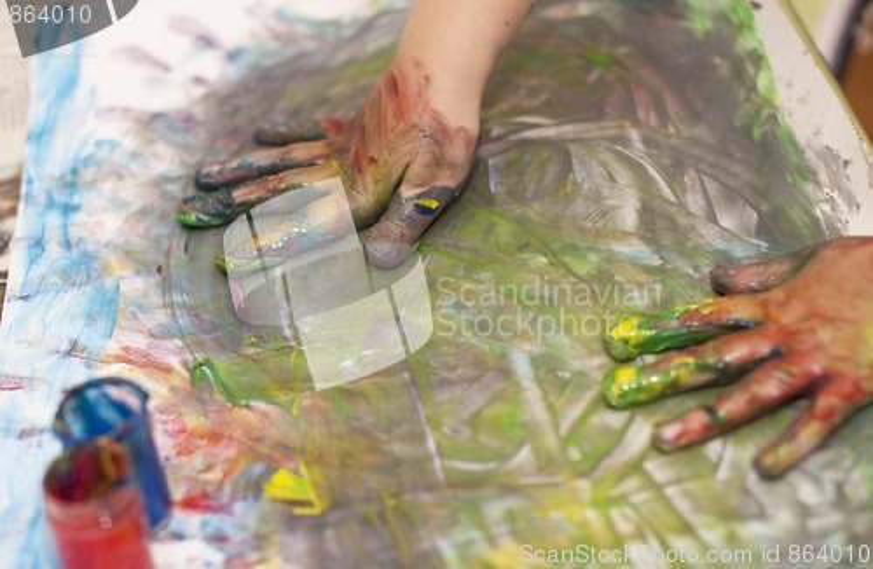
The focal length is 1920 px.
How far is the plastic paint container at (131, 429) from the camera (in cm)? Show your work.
Opposite edges: (60, 402), (171, 506)
Physical size: about 5.6 cm
Apparent size = sqrt((171 - 60)^2 + (506 - 402)^2) = 152 px
Depth = focal length * physical size / apparent size = 1920 * 5.6 / 152 = 70.7 cm
